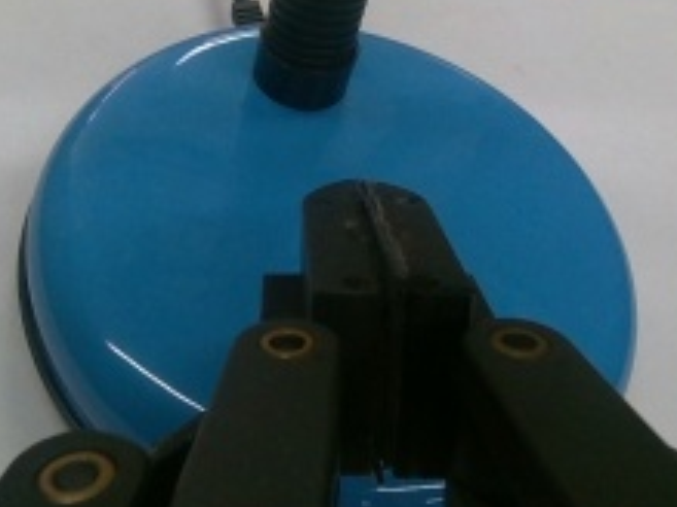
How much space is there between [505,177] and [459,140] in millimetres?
15

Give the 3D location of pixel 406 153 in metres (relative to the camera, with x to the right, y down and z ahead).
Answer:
(0.016, -0.025, 0.165)

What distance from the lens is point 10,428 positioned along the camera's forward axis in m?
0.129

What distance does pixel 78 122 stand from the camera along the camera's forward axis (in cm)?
14.9

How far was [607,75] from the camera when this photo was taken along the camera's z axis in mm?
251

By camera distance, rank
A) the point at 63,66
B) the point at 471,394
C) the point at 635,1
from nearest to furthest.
the point at 471,394 < the point at 63,66 < the point at 635,1

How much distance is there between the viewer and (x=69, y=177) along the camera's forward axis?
0.138 m

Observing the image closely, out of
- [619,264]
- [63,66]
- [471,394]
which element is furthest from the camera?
[63,66]

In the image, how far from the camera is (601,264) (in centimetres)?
16.0

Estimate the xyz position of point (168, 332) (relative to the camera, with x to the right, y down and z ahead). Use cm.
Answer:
(-3.2, 1.5, 12.4)

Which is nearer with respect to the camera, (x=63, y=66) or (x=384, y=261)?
(x=384, y=261)

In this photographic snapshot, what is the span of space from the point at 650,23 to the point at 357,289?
254mm

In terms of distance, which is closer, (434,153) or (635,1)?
(434,153)

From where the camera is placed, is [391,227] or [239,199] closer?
[391,227]

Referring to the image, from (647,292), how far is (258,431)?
0.522ft

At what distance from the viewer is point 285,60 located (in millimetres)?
159

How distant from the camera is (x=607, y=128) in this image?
0.761ft

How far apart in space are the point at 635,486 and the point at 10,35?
20.2 cm

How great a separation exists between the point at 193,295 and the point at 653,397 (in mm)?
116

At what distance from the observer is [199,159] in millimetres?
149

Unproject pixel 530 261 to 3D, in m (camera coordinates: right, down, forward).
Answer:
(0.042, 0.002, 0.154)

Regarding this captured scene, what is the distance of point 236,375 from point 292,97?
4.23 inches

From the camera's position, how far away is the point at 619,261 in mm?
163
